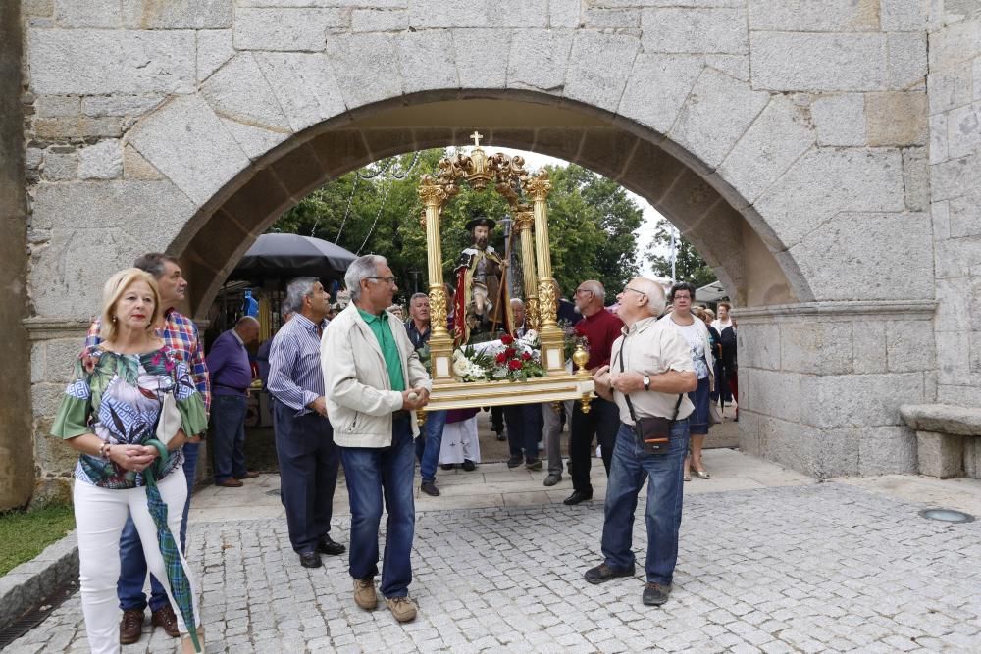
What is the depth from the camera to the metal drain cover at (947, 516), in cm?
448.4
